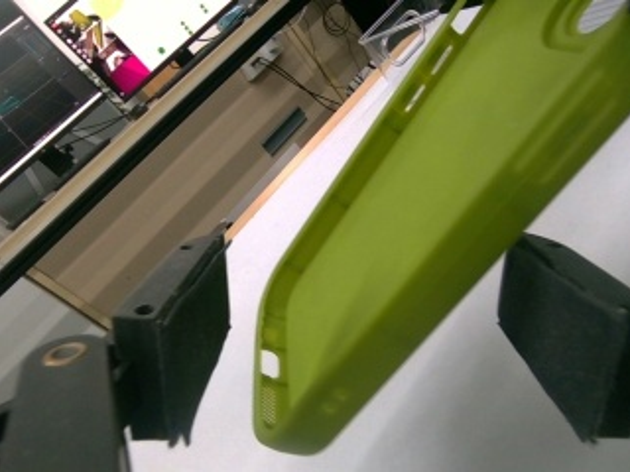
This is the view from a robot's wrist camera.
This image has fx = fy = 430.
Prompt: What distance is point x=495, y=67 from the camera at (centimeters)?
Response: Point x=495, y=67 sits about 11.0 centimeters away.

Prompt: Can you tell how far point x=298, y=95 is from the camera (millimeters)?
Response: That's 1612 millimeters.

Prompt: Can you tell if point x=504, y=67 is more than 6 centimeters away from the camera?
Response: yep

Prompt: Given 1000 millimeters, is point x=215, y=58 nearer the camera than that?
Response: nope

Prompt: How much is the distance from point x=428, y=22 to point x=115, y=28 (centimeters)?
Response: Just about 160.3 centimeters.

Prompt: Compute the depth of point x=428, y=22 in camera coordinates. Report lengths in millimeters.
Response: That's 364 millimeters.

